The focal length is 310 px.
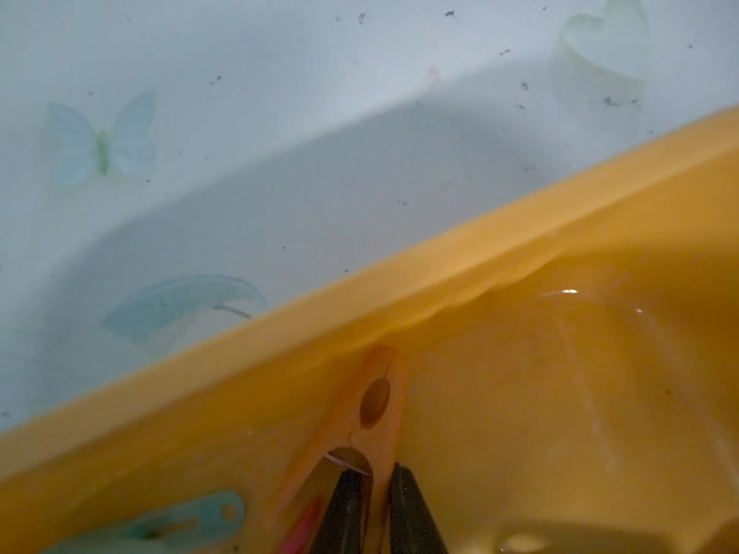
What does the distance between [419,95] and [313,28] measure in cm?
4.7

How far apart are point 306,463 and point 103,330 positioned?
8.1 centimetres

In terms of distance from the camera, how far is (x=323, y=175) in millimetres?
114

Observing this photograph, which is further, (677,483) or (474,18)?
(474,18)

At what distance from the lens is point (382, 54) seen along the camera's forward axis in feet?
0.395

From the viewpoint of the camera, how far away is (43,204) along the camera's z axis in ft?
0.372

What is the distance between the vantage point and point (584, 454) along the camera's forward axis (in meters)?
0.095

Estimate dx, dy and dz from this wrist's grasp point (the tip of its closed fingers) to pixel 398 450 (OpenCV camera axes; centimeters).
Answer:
(0.8, -0.4, 0.3)

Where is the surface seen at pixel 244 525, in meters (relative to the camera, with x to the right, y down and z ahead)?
(-0.038, 0.071, 0.091)

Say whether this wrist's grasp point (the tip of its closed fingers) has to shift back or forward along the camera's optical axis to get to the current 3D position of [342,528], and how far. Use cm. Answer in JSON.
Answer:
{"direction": "back", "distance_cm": 2.7}

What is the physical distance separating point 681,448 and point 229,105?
18.8cm

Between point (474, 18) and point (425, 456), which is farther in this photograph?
point (474, 18)

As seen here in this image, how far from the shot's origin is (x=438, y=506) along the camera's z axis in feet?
0.305

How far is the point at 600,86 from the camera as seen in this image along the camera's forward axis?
0.385 feet

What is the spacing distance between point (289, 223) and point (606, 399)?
0.118 m

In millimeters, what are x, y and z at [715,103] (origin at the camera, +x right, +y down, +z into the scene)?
(127, -59, 116)

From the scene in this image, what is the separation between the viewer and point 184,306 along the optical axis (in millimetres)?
107

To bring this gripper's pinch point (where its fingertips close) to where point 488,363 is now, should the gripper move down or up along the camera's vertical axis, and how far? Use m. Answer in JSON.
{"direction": "up", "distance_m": 0.029}

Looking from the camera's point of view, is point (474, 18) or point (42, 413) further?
point (474, 18)

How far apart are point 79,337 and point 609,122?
0.199m

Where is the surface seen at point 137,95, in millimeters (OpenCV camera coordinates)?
(-85, -62, 120)

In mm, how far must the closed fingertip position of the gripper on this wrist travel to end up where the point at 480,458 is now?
34

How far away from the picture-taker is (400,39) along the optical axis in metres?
0.121

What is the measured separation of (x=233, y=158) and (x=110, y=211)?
46 mm

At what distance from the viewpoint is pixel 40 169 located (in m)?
0.116
